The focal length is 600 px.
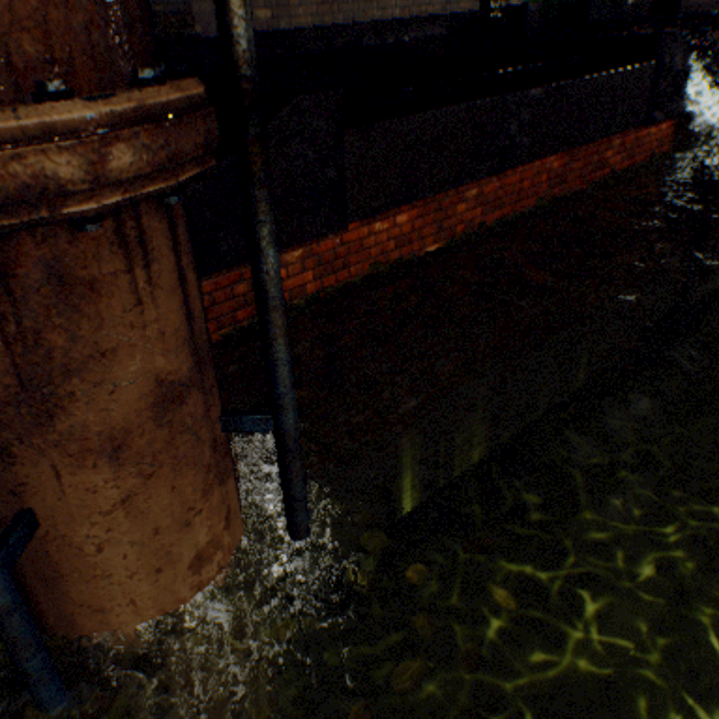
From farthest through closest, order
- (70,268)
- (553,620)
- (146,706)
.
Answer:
(553,620), (146,706), (70,268)

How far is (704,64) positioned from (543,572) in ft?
22.5

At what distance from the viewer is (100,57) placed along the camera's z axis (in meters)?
1.46

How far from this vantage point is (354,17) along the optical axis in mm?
7168

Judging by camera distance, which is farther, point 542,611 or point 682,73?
point 682,73

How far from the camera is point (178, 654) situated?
224 centimetres

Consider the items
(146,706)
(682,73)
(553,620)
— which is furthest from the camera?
(682,73)

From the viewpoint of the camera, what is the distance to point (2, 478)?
1711mm

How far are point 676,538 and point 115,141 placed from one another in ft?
26.8

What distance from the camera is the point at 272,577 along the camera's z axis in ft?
18.4

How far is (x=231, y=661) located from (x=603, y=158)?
24.3ft

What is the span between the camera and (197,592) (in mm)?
2198

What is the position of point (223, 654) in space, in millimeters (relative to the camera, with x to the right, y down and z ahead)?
(-481, 1036, 1996)

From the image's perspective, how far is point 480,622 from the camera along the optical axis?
6372 millimetres

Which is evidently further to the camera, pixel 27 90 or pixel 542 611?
pixel 542 611

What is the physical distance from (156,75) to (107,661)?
201 centimetres

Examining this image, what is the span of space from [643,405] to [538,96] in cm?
543

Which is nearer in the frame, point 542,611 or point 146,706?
point 146,706

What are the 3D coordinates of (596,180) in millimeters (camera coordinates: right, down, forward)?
(2790, -2113, 7689)

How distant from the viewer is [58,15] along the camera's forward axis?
1.36 metres

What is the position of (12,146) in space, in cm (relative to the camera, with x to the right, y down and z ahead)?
(-75, -46, 125)

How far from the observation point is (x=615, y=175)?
313 inches

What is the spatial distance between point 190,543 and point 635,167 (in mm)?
8039
